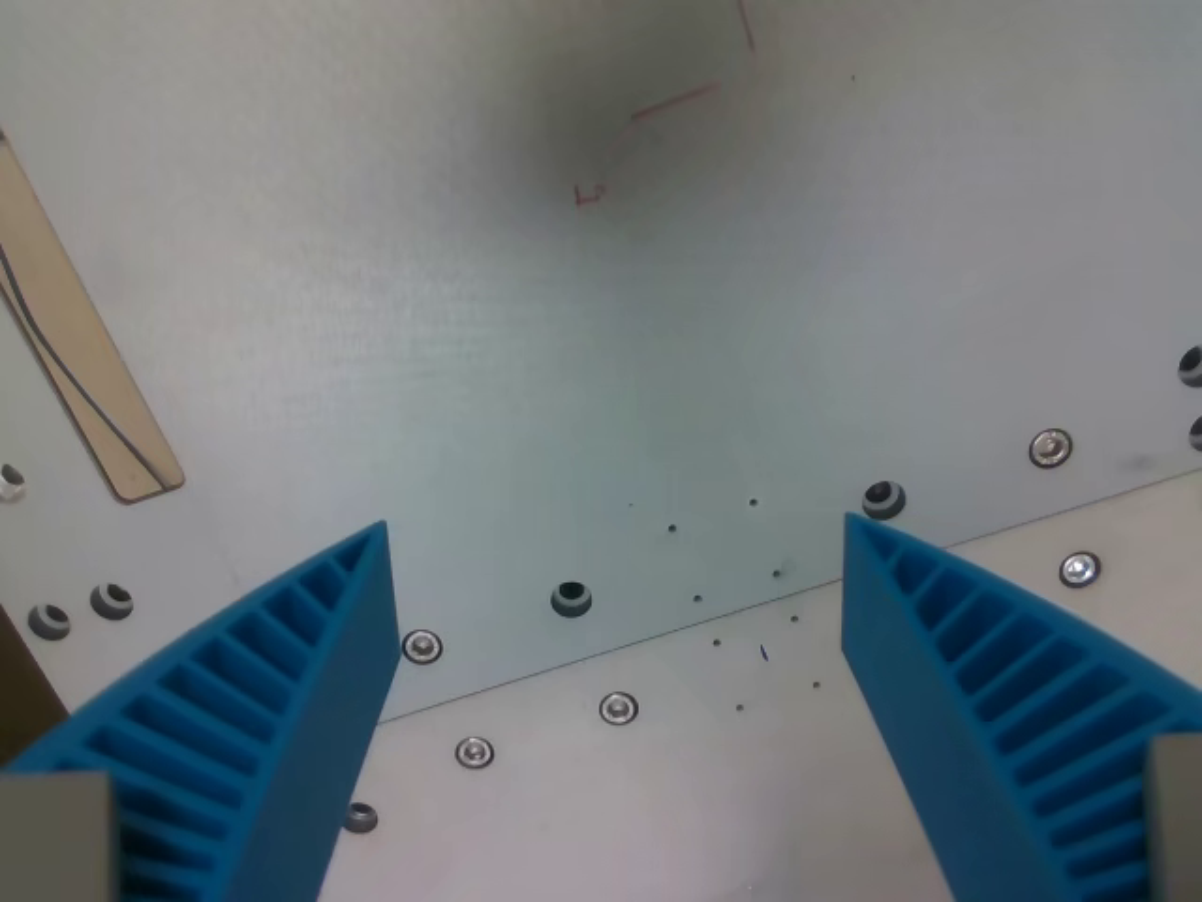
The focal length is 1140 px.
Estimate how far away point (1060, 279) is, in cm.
36.4
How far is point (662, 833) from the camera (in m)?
0.45
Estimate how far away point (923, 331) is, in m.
0.37
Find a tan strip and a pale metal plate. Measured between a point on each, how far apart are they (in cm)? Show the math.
Tan strip: pixel (85, 357), depth: about 36.7 cm
Pale metal plate: pixel (564, 320), depth: about 36.6 cm
Gap across the image: about 15.3 cm
Depth gap = 36.7 - 36.6 = 0.1 cm
Total distance = sqrt(gap across the image^2 + depth gap^2) = sqrt(15.3^2 + 0.1^2) = 15.3 cm
